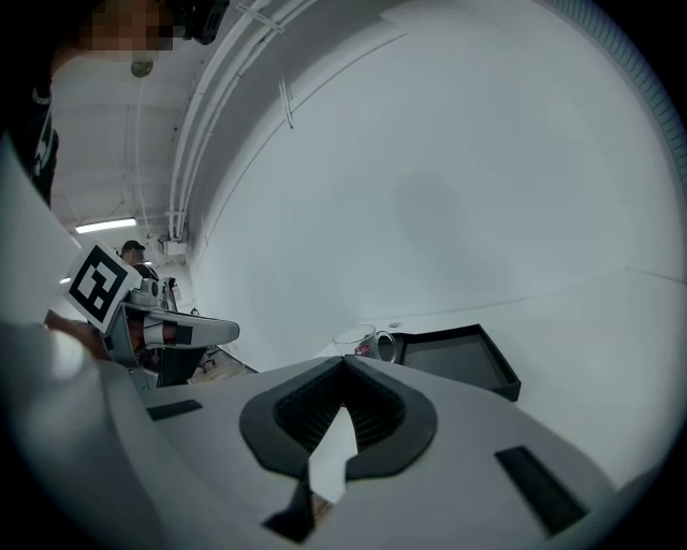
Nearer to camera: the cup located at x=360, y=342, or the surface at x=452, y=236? cup located at x=360, y=342
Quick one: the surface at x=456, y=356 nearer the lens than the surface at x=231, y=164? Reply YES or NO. YES
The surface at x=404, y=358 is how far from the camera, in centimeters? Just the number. 33.8
